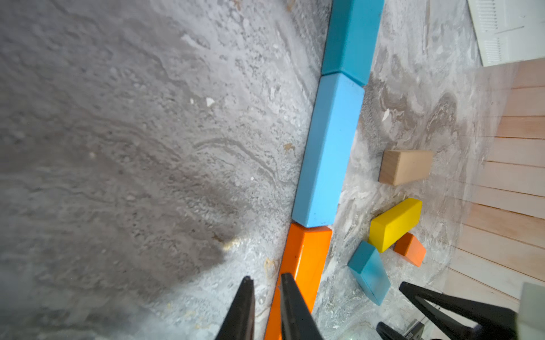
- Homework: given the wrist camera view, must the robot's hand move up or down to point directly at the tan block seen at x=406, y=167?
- Up
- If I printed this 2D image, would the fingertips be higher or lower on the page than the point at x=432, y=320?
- Higher
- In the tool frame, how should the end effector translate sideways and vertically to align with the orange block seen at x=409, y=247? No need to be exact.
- Right 0.18 metres / down 0.10 metres
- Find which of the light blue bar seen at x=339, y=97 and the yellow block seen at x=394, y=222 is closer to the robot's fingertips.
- The light blue bar
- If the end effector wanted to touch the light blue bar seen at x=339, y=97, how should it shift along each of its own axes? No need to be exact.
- Right 0.04 metres / up 0.08 metres / forward 0.05 metres
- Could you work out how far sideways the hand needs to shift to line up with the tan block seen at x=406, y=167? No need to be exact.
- Right 0.13 metres
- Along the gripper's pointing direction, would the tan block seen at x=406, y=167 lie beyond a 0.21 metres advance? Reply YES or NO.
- NO
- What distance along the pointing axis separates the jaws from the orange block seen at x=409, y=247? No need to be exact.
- Approximately 0.11 metres
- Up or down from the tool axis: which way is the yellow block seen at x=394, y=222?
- Down
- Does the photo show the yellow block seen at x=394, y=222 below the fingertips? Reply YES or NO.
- NO
